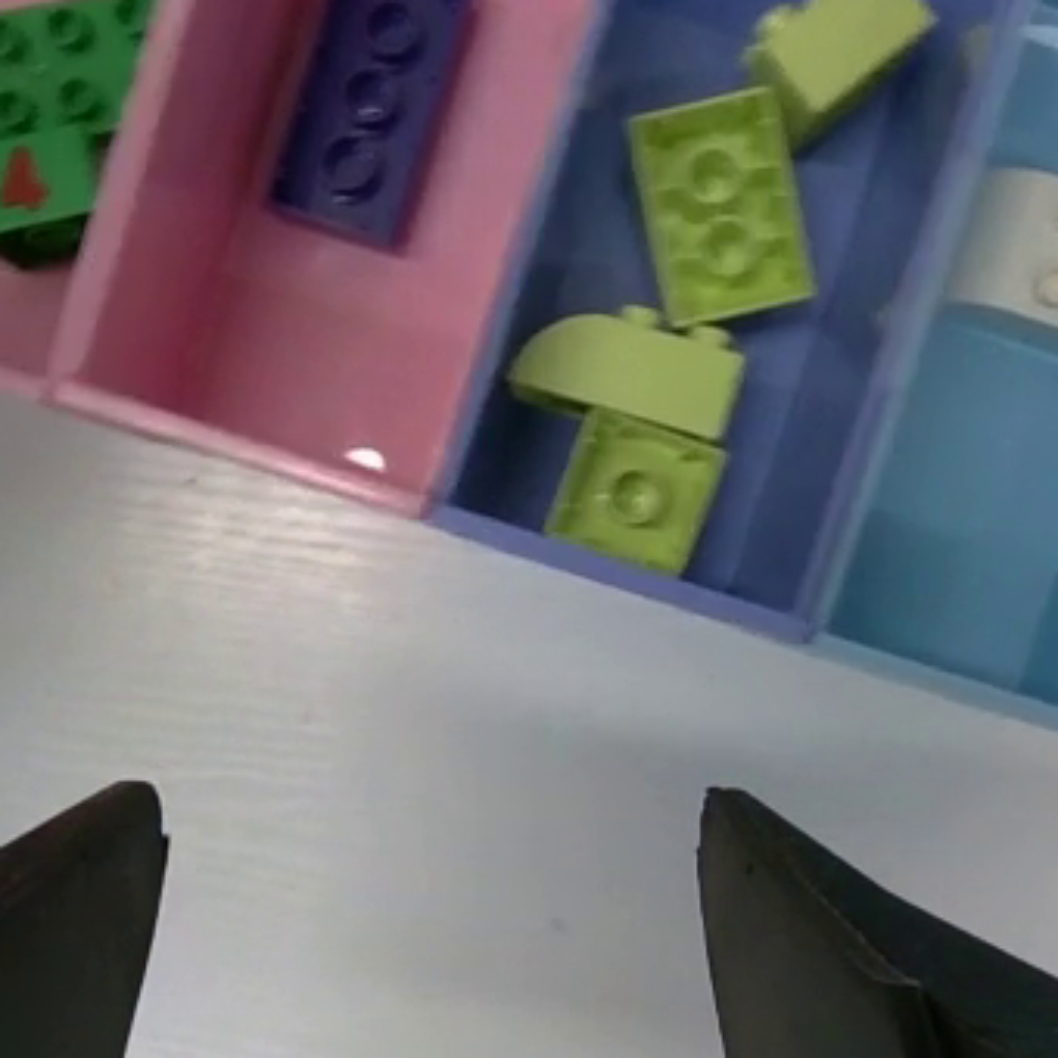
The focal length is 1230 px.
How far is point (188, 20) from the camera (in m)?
0.226
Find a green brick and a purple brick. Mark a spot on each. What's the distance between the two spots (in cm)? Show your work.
Green brick: pixel (717, 185), depth ~ 27.3 cm
Purple brick: pixel (399, 14), depth ~ 27.7 cm
Gap across the image ~ 8.2 cm
Depth gap = 27.7 - 27.3 = 0.4 cm
Straight-line distance = sqrt(gap across the image**2 + depth gap**2) = sqrt(8.2**2 + 0.4**2) = 8.2 cm
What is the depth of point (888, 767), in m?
0.301
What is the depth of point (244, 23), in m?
0.253
